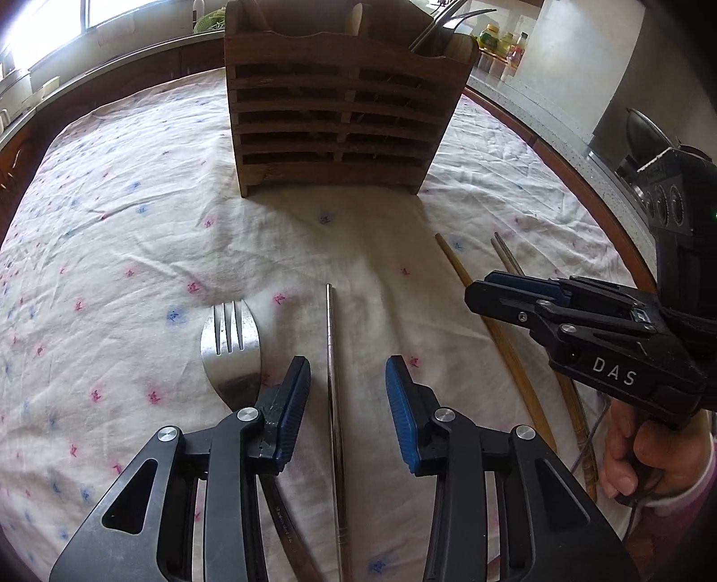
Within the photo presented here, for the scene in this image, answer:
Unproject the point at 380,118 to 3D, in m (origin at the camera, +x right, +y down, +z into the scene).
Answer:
(0.023, -0.113, 0.151)

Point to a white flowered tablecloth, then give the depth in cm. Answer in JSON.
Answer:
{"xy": [112, 223], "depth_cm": 14.8}

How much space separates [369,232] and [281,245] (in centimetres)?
5.7

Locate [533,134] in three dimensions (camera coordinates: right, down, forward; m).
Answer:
(0.385, -0.324, 0.394)

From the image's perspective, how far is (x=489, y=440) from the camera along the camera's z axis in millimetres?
66

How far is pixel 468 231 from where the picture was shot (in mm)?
200

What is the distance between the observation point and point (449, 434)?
0.068 m

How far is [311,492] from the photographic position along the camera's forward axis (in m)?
0.097

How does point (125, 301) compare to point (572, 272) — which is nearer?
point (125, 301)

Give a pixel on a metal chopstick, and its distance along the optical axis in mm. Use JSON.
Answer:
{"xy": [334, 403], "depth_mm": 119}

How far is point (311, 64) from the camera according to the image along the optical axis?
0.110m

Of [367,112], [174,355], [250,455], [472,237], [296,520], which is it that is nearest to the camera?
[250,455]

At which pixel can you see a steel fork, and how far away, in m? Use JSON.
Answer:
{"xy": [231, 353], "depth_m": 0.113}

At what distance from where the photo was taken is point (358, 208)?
18.8 cm

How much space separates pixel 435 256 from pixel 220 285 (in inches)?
5.33

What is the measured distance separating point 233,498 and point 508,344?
16.6cm

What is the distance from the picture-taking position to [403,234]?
0.183 m

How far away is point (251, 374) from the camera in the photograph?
0.365ft

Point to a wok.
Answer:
[645, 139]

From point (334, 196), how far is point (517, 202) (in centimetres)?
20.1

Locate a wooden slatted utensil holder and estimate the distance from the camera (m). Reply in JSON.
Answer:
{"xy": [340, 103], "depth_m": 0.136}
